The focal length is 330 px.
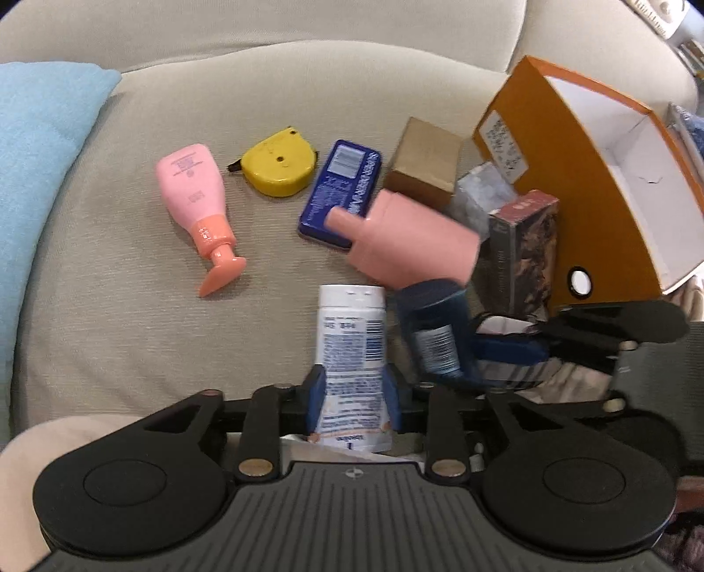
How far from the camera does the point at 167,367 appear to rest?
0.600 feet

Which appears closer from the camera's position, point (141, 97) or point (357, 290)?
point (357, 290)

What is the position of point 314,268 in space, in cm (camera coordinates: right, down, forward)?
(-2.4, -2.4, 21.8)

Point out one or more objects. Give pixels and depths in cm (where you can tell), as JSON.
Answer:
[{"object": "light blue cushion", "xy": [35, 154]}, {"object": "coral nozzle", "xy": [194, 194], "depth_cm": 18.0}, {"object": "upright dark printed carton", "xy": [522, 251], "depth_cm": 20.6}, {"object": "beige fabric sofa seat", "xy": [132, 330], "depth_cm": 18.4}, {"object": "small brown cardboard box", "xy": [425, 161], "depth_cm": 20.6}, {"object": "yellow tape measure", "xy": [280, 167], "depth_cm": 21.5}]

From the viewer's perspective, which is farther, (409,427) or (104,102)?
(104,102)

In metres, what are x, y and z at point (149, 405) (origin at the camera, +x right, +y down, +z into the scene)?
(-0.127, 0.063, 0.174)

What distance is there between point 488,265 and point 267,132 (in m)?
0.213

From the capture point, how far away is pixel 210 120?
243 millimetres

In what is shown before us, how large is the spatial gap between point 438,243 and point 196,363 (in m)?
0.167

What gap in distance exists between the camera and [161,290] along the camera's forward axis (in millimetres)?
195

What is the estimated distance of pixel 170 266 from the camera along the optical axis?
0.659 feet

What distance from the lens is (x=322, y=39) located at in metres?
0.326

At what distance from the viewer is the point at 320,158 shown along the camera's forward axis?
0.247m

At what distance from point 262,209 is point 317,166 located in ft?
0.189

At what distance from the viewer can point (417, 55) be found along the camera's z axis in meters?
0.334

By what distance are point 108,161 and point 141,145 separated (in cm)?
3.5

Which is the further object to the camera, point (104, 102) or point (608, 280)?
point (104, 102)

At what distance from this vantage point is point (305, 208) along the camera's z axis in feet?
0.700
